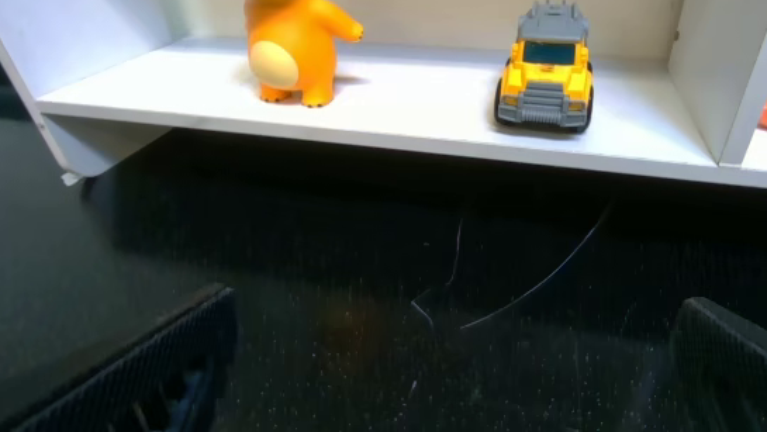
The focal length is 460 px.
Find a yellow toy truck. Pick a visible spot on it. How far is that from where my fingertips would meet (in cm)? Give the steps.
Where the fingertips would meet: at (433, 348), depth ≈ 9.6 cm
Yellow toy truck: at (546, 92), depth ≈ 28.0 cm
Forward = object depth − fingertip depth = 28.0 − 9.6 = 18.4 cm
Right of the fingertips ≈ 7.0 cm
Down from the fingertips ≈ -8.9 cm
Distance = √(forward² + right² + down²) = √(18.4² + 7.0² + (-8.9)²) = 21.6 cm
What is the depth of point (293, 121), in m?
0.334
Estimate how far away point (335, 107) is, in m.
0.353
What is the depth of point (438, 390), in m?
0.250
